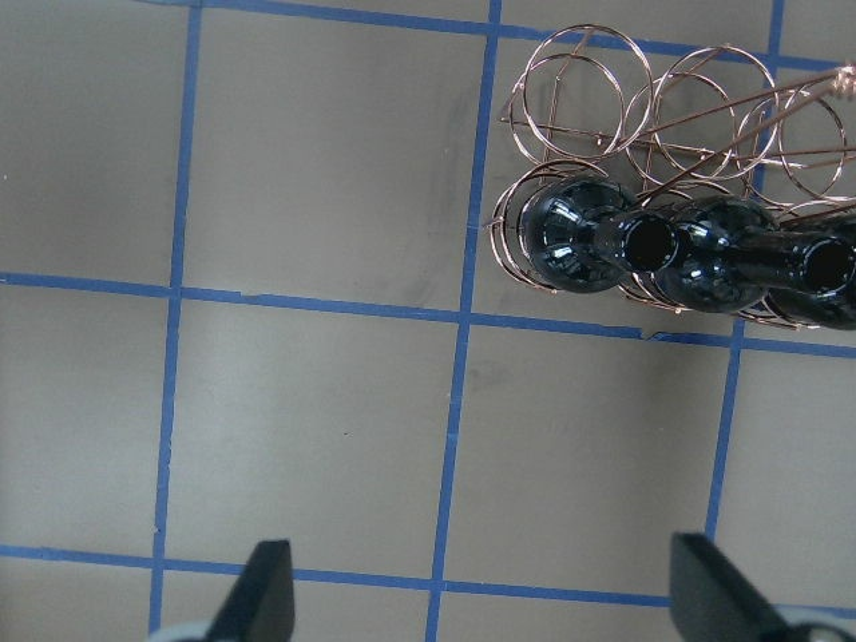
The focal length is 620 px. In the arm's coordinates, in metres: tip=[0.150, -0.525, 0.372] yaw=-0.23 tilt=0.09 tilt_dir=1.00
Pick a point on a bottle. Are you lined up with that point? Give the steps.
Bottle: pixel (583, 240)
Going straight down, the gripper lands at: (433, 376)
Offset right in the picture ≈ 0.079 m
Offset up in the picture ≈ 0.094 m
Picture right, in the arm's axes = (cos(yaw), sin(yaw)) = (cos(-0.23), sin(-0.23)) = (0.974, -0.228)
Picture up, in the arm's axes = (-sin(yaw), cos(yaw)) = (0.228, 0.974)
Move = offset right × picture right + offset up × picture up = 0.079 × (0.974, -0.228) + 0.094 × (0.228, 0.974) = (0.098, 0.074) m
Target = tip + move = (0.150, -0.525) + (0.098, 0.074) = (0.248, -0.451) m
Distance to move = √(0.098² + 0.074²) = 0.123 m
Lined up (within 0.02 m)? 0.123 ≥ 0.02, so no
